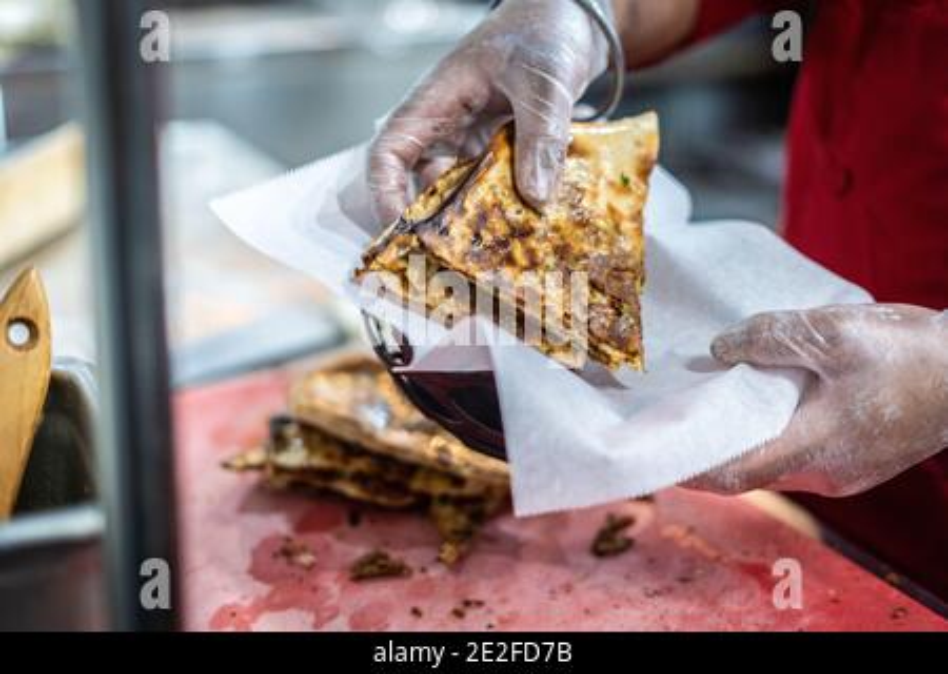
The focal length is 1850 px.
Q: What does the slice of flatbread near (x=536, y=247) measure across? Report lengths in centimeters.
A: 13.5cm
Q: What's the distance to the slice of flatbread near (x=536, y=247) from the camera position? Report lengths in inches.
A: 35.2in
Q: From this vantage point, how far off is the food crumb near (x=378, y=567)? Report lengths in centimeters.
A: 96.0cm
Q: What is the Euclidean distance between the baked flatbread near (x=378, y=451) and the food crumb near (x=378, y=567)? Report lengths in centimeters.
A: 8.8cm
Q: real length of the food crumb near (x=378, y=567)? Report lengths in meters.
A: 0.030m
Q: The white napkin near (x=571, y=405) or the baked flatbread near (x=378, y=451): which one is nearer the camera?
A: the white napkin
